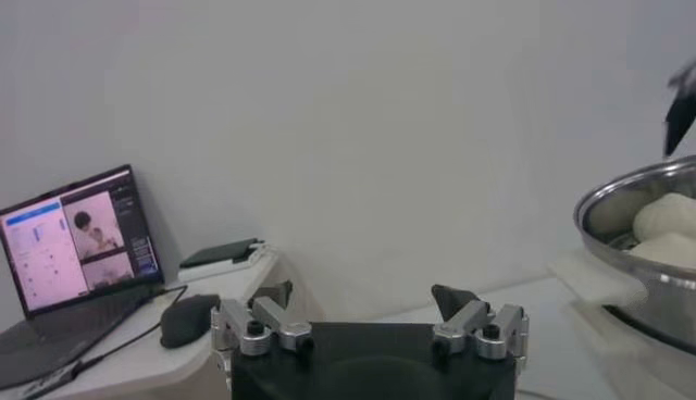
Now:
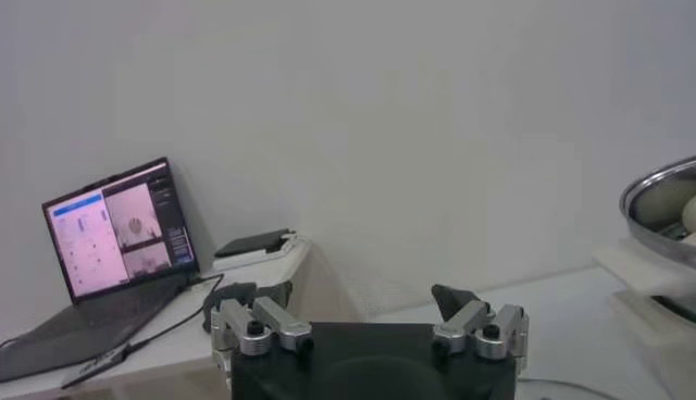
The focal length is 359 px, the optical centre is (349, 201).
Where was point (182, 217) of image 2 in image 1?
[145, 227]
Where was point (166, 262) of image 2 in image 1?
[129, 273]
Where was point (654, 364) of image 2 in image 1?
[608, 370]
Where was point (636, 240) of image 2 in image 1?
[588, 251]
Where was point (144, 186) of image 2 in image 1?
[105, 194]
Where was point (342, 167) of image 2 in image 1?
[311, 176]
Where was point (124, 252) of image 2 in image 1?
[84, 263]
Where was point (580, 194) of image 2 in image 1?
[543, 203]
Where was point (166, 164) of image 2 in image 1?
[130, 172]
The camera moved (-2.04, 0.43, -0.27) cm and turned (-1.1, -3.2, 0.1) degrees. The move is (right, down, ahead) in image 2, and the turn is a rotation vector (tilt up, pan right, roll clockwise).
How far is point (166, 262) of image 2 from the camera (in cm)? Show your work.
Same point in image 1: (129, 273)
Lens distortion: small
With the camera's turn undone = (129, 273) rotated by (1.1, 3.2, -0.1) degrees = (157, 264)
Disparity in x = 157 - 166 = -9 px, too small to triangulate
Depth: about 75.8 cm
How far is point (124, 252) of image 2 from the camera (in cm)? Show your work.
Same point in image 1: (84, 263)
Lens distortion: small
With the camera's turn undone = (84, 263) rotated by (1.1, 3.2, -0.1) degrees = (115, 254)
Disparity in x = 115 - 124 = -9 px, too small to triangulate
Depth: about 78.0 cm
